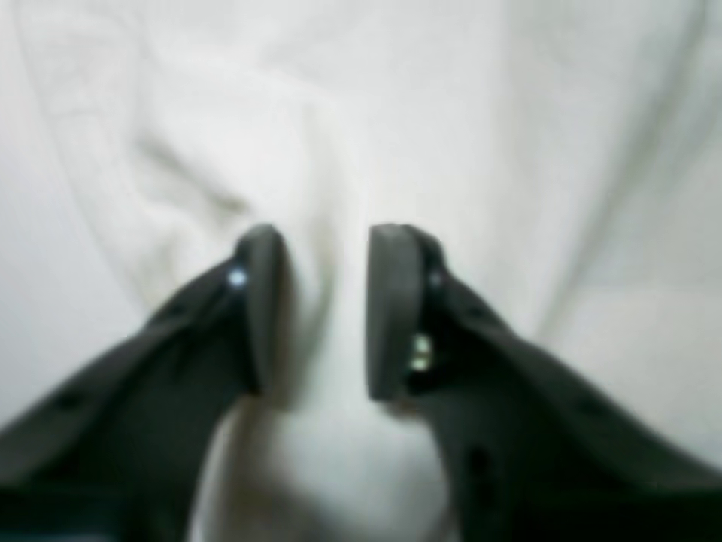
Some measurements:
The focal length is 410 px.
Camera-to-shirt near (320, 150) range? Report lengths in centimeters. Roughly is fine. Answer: 13
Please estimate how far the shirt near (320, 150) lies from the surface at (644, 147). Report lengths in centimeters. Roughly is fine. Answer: 10
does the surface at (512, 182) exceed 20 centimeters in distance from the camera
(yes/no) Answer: No.
